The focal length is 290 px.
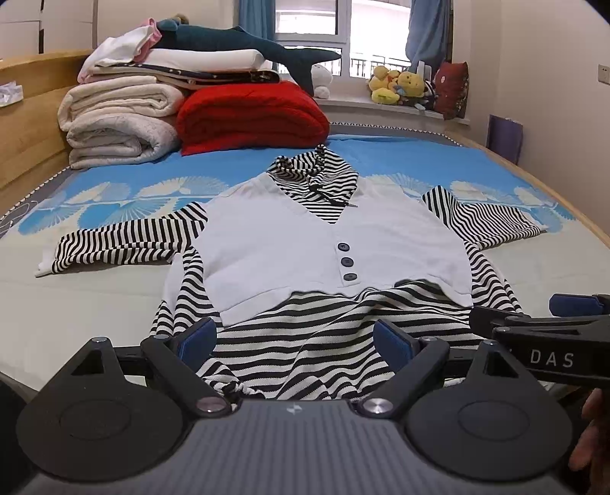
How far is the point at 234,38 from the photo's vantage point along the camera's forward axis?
36.67 inches

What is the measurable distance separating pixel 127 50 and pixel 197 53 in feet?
1.033

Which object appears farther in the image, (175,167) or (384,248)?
(175,167)

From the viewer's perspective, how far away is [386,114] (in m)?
1.408

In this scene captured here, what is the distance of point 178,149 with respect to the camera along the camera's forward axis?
1.040 m

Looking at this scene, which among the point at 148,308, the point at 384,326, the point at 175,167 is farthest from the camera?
the point at 175,167

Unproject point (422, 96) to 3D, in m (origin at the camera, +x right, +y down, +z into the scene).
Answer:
(0.757, -0.961, 1.430)

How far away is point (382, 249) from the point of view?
0.457 meters

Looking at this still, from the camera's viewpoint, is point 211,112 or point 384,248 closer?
point 384,248

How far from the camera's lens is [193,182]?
29.53 inches

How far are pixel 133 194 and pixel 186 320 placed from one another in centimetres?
57.5

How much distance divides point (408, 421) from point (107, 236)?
0.595m

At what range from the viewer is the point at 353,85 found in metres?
1.717

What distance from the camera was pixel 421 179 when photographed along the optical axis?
803mm

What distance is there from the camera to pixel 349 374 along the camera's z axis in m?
0.267

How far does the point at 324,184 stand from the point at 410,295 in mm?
408

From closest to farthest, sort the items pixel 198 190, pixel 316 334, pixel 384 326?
pixel 384 326, pixel 316 334, pixel 198 190

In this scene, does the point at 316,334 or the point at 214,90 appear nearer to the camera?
the point at 316,334

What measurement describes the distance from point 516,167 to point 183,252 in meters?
1.287

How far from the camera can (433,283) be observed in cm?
35.1

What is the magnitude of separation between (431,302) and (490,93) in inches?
67.35

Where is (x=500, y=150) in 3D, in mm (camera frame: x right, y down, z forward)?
(1118, -568, 1217)

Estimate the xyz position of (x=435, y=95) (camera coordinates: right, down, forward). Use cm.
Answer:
(84.8, -98.0, 142.5)
